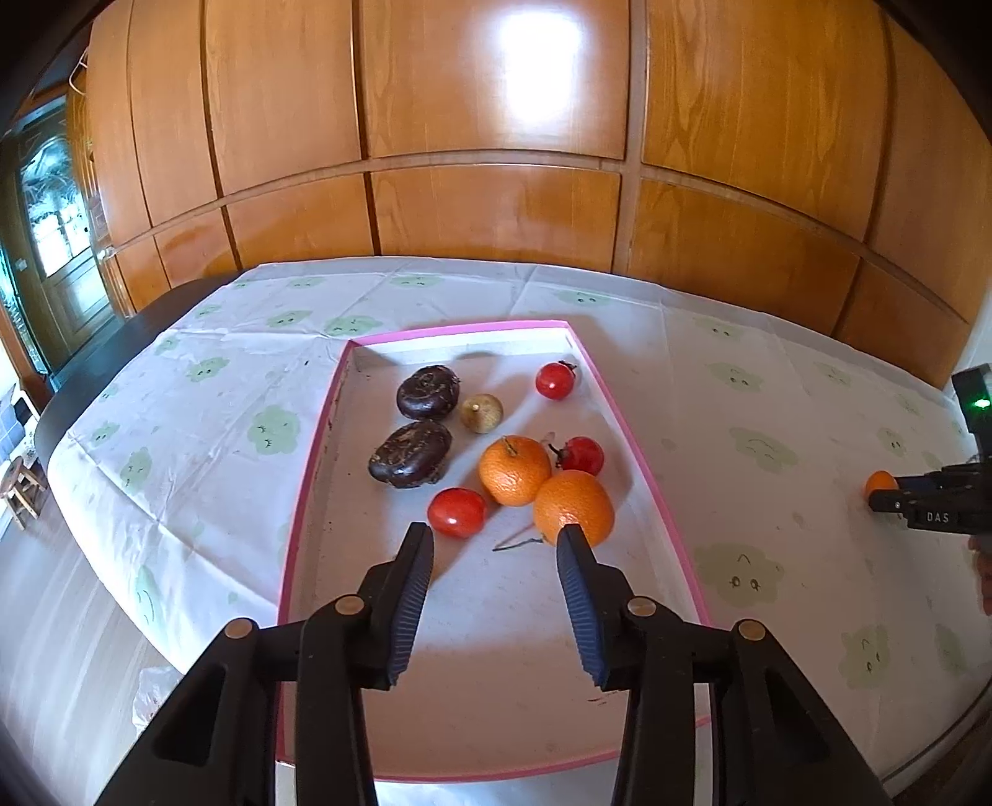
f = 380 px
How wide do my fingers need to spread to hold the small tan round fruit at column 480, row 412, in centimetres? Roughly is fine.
3 cm
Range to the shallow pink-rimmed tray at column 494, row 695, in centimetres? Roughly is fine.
14 cm
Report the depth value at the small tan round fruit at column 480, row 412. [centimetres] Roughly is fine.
24 cm
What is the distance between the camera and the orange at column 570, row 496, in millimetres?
175 mm
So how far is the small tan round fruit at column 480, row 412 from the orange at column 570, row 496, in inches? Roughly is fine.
4 in
